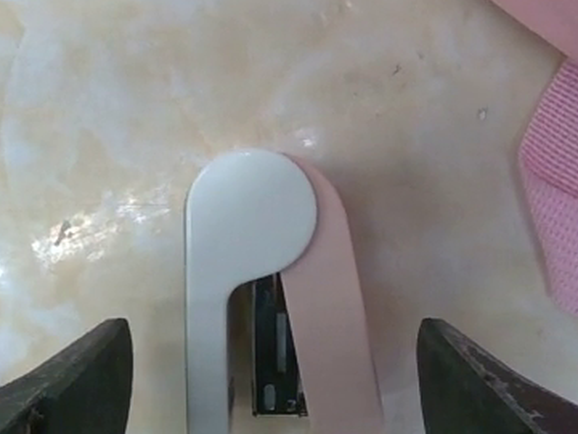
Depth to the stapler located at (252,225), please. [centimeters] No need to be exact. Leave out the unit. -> 14
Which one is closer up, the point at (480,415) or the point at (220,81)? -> point at (480,415)
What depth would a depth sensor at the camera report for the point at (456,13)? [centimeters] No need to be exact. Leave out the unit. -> 16
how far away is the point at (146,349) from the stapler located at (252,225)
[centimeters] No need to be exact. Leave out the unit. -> 5
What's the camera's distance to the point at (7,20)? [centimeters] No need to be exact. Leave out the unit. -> 16
